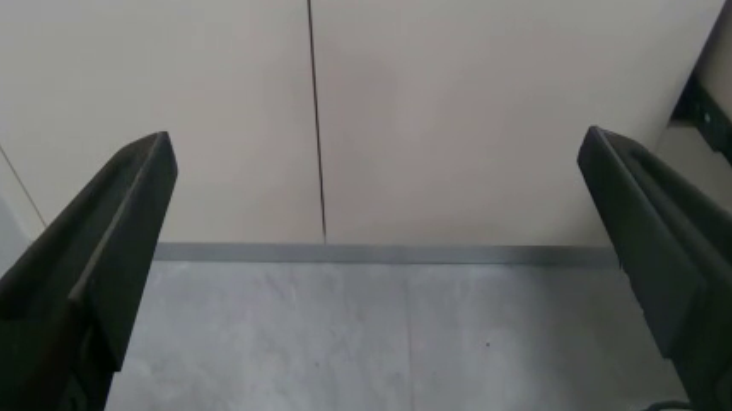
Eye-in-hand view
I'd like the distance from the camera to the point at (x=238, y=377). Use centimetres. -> 79.2 cm
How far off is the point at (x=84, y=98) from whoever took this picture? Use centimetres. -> 61.9 cm
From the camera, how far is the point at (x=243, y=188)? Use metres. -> 0.740 m
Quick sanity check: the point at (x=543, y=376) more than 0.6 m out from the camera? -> yes
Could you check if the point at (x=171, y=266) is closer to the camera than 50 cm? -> no
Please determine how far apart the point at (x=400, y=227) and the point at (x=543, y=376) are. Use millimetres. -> 291 mm
